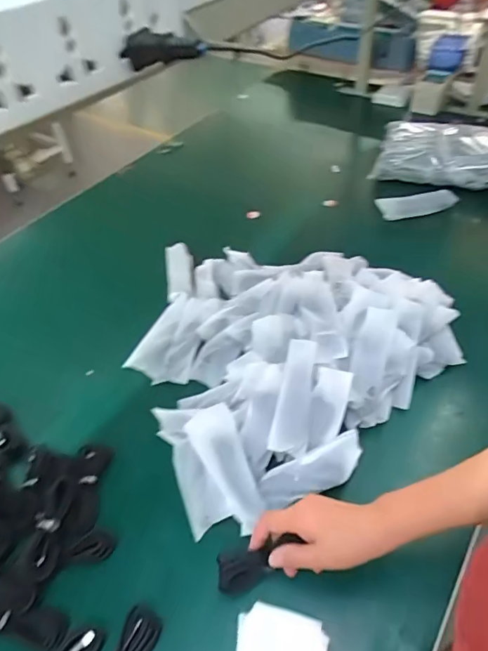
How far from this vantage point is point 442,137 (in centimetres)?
100.8

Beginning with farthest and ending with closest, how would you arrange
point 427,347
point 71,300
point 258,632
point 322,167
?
point 322,167
point 71,300
point 427,347
point 258,632

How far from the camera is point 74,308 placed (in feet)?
3.121

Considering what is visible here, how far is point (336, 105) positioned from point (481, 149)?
58.2 centimetres

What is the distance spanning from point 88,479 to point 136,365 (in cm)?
19.4

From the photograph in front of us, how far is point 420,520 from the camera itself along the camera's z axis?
0.406m

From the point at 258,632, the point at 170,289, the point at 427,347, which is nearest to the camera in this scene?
the point at 258,632

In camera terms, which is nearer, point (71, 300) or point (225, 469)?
point (225, 469)

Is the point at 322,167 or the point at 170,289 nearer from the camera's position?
the point at 170,289

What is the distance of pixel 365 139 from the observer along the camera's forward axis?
118.2cm

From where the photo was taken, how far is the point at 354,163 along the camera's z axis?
1.251 meters

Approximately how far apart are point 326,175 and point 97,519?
3.705ft

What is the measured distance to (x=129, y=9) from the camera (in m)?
0.265

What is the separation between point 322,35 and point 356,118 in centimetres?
25.4

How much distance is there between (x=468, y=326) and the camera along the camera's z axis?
1.170 metres

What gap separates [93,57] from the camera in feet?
0.848

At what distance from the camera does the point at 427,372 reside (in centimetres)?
63.4

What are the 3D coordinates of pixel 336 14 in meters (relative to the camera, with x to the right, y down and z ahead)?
(0.276, -0.927, 1.323)

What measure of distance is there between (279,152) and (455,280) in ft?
2.009

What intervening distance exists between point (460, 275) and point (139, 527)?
94.1 cm

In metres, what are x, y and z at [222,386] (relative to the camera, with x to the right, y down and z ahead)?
(-0.029, 0.085, 0.622)

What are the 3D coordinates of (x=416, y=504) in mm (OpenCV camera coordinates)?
(161, 167, 415)

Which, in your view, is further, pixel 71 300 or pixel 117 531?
pixel 71 300
